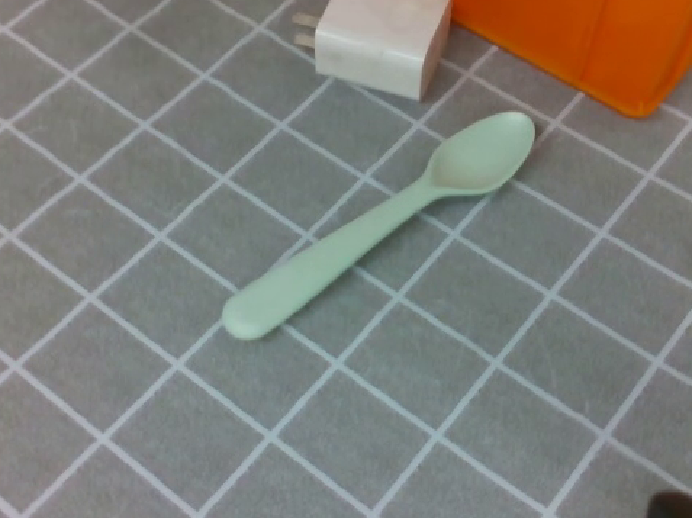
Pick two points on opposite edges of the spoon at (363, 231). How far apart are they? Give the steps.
Actual span ≈ 16.3 cm
Edge pixels: (224, 320), (533, 125)
Span in pixels = √((533 - 224)² + (320 - 125)²) = 365 px
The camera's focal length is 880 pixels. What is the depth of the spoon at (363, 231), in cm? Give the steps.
Distance from the camera = focal length · actual span / span in pixels = 880 · 16.3 / 365 = 39.3 cm
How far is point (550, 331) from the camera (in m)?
0.358
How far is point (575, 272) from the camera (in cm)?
37.2
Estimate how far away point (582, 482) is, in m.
0.327
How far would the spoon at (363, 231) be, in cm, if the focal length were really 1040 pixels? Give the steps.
Distance from the camera = focal length · actual span / span in pixels = 1040 · 16.3 / 365 = 46.4 cm
